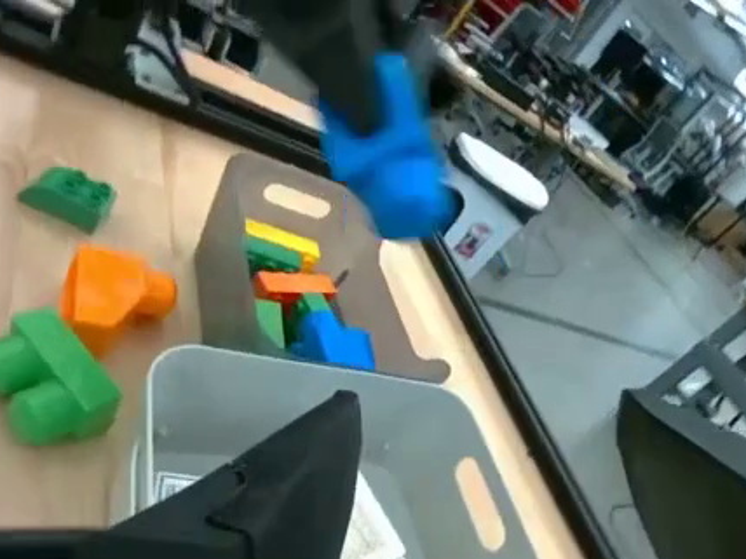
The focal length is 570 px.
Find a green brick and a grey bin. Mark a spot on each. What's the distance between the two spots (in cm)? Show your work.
Green brick: pixel (33, 364), depth ≈ 26.6 cm
Grey bin: pixel (227, 394), depth ≈ 28.5 cm
Offset across the image ≈ 8.7 cm
Depth offset = 28.5 - 26.6 = 1.9 cm
Straight-line distance = √(offset across the image² + depth offset²) = √(8.7² + 1.9²) = 8.9 cm
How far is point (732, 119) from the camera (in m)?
4.471
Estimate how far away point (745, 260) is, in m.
4.570
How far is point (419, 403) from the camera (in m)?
0.357
